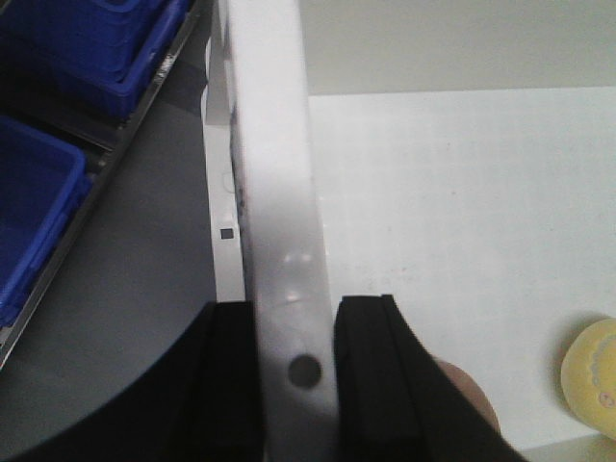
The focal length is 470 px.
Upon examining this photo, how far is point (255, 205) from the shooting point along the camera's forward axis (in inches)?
3.49

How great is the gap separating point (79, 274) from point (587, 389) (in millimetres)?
899

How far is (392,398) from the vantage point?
0.074 m

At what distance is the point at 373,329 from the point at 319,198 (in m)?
0.246

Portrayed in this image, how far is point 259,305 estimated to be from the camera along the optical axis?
85 mm

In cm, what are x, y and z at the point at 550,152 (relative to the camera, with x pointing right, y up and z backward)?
(19.7, 4.5, -37.2)

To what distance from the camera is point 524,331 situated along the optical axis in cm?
34.7

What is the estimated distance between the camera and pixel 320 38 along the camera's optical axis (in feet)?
0.884

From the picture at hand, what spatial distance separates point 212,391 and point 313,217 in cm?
3.5

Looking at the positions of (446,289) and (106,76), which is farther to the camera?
(106,76)

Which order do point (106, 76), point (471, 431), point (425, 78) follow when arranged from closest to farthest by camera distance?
point (471, 431)
point (425, 78)
point (106, 76)

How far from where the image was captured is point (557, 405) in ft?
1.117

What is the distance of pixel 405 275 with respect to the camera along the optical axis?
33.4 cm

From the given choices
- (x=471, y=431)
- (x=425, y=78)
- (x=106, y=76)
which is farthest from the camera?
(x=106, y=76)

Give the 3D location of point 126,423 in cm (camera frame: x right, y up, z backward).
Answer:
(-2.4, -3.0, -6.7)

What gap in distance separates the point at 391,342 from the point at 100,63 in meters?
0.844

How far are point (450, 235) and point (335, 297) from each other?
0.096 m

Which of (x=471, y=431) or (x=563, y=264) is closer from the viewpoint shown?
(x=471, y=431)

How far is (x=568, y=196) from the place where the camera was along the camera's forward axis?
371mm

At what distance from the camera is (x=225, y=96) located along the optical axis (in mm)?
225

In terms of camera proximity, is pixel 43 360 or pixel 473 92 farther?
pixel 43 360

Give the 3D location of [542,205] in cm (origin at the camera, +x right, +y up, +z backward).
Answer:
(18.7, 0.3, -36.5)

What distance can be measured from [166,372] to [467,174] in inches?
12.47
